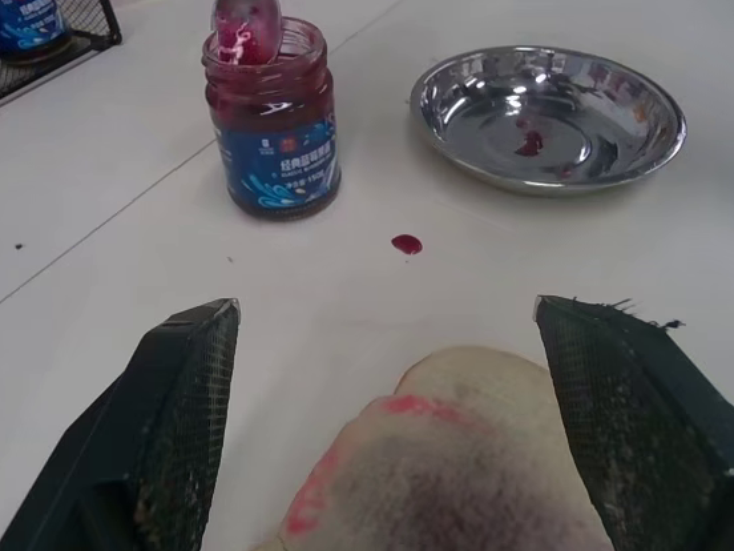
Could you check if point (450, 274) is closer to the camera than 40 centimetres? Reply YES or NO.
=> YES
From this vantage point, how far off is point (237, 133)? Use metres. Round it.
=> 0.23 metres
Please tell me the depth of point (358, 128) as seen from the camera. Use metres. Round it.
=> 0.32 metres
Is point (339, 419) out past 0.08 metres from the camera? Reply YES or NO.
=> YES
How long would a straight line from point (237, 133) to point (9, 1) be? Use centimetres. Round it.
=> 27 centimetres
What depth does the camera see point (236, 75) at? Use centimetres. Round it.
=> 21 centimetres
